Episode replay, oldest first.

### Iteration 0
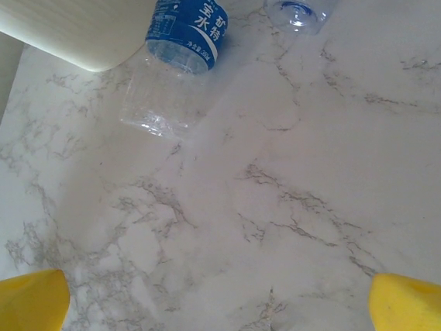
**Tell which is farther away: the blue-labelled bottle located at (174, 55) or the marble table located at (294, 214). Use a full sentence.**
Of the blue-labelled bottle located at (174, 55) and the marble table located at (294, 214), the one with the larger depth is the blue-labelled bottle.

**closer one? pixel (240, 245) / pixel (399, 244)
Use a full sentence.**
Between pixel (399, 244) and pixel (240, 245), the nearer to the camera turns out to be pixel (399, 244).


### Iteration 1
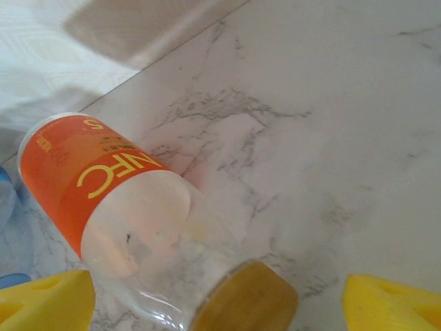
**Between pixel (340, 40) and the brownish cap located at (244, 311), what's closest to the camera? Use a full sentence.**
Looking at pixel (340, 40) and the brownish cap located at (244, 311), what sits nearer the lens is the brownish cap located at (244, 311).

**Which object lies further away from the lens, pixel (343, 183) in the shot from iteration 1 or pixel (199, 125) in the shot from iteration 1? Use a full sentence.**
Of pixel (343, 183) in the shot from iteration 1 and pixel (199, 125) in the shot from iteration 1, the more distant from the viewpoint is pixel (199, 125) in the shot from iteration 1.

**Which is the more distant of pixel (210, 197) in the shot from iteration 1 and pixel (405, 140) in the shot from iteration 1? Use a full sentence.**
In terms of distance to the camera, between pixel (210, 197) in the shot from iteration 1 and pixel (405, 140) in the shot from iteration 1 the larger belongs to pixel (210, 197) in the shot from iteration 1.

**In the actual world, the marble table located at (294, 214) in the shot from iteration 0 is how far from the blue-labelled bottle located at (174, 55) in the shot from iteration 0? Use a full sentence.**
As the crow flies, the marble table located at (294, 214) in the shot from iteration 0 to the blue-labelled bottle located at (174, 55) in the shot from iteration 0 is 165mm.

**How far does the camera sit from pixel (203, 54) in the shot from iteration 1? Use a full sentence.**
As far as I can tell, pixel (203, 54) in the shot from iteration 1 is 175mm from the camera.

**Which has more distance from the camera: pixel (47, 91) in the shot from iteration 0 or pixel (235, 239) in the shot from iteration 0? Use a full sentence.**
As for pixel (235, 239) in the shot from iteration 0 and pixel (47, 91) in the shot from iteration 0, the farther away is pixel (47, 91) in the shot from iteration 0.

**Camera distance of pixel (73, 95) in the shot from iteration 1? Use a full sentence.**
Relative to the camera, pixel (73, 95) in the shot from iteration 1 sits at a depth of 238mm.

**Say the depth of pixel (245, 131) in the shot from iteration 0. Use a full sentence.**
The picture puts pixel (245, 131) in the shot from iteration 0 at a depth of 249mm.

